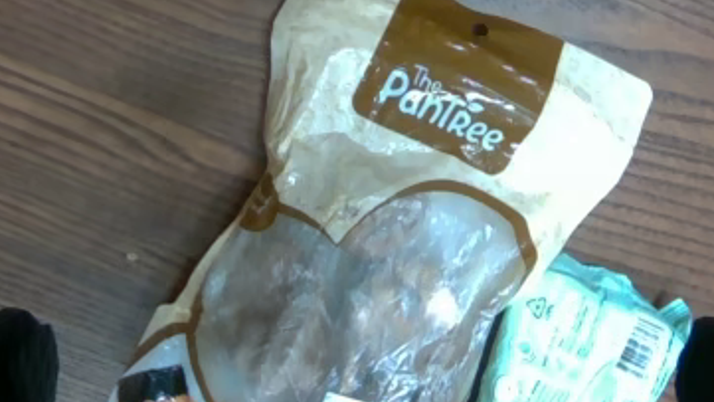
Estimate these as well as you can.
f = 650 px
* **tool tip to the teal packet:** 208 mm
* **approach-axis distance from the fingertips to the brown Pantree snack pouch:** 156 mm
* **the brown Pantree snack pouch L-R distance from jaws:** right by 36 mm
